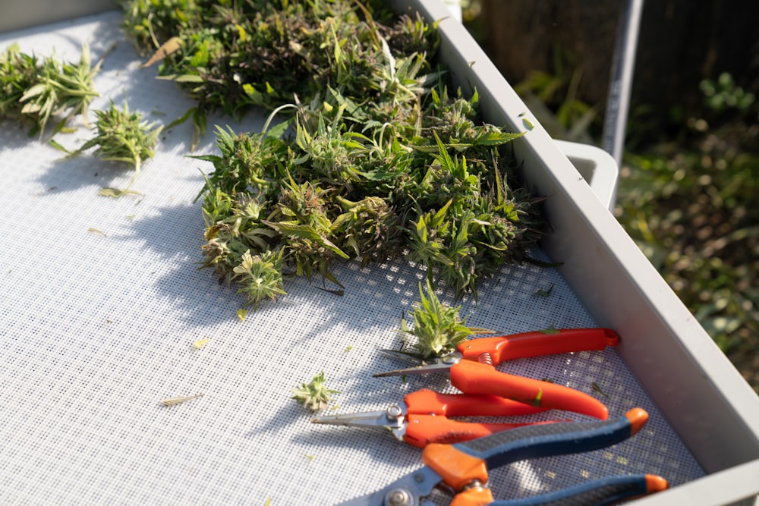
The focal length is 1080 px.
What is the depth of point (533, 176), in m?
0.813
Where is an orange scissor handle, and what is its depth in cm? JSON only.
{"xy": [524, 389], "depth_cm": 71.6}
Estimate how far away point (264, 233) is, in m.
0.805
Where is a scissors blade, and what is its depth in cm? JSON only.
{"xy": [366, 419], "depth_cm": 71.7}
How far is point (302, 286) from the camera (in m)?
0.811
